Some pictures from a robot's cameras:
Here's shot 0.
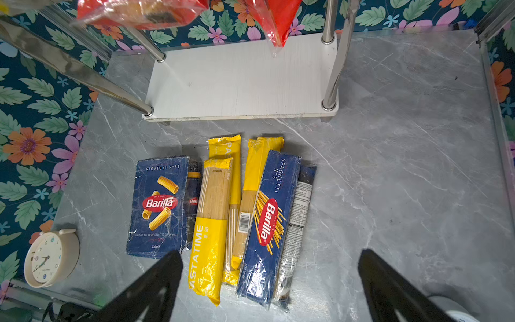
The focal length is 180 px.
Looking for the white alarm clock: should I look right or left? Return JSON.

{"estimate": "left"}

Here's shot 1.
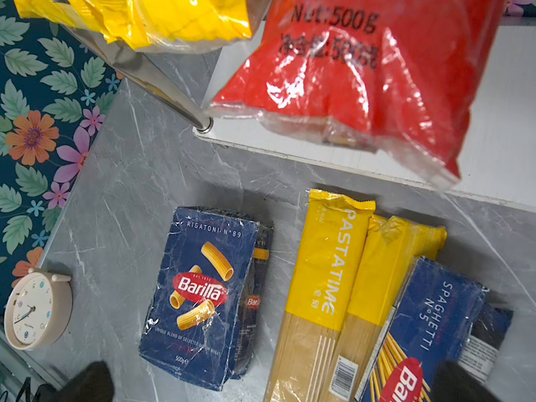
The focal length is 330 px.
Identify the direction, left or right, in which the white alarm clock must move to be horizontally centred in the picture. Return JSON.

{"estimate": "right"}

